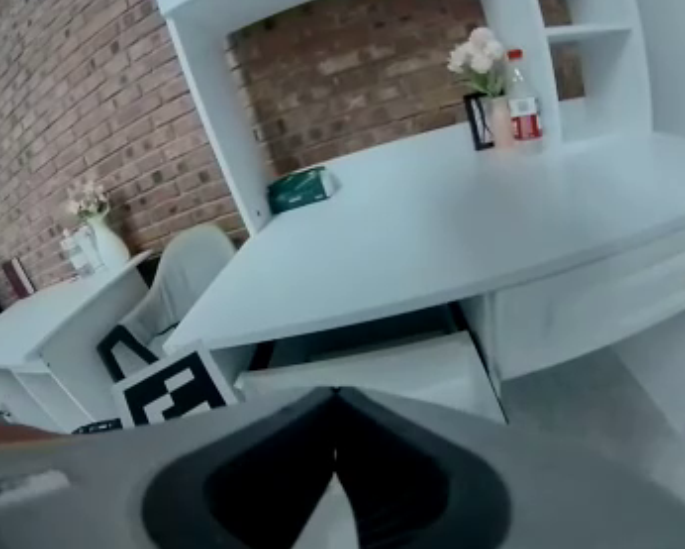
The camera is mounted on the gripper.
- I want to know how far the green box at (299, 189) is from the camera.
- 729 mm
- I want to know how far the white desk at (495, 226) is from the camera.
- 360 mm
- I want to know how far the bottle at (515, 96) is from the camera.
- 520 mm
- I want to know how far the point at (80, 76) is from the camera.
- 700 mm
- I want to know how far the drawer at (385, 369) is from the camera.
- 414 mm
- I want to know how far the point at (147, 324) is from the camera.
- 866 mm
